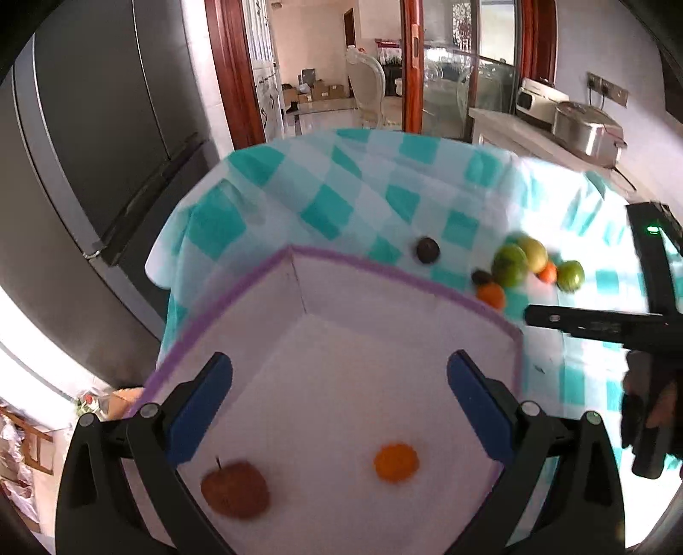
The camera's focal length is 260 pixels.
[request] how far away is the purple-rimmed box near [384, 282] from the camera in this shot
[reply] 9.8 inches
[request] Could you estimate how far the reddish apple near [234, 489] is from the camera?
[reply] 6.3 inches
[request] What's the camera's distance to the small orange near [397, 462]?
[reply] 7.6 inches
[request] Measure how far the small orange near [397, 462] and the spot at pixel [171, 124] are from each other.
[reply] 34.5 inches
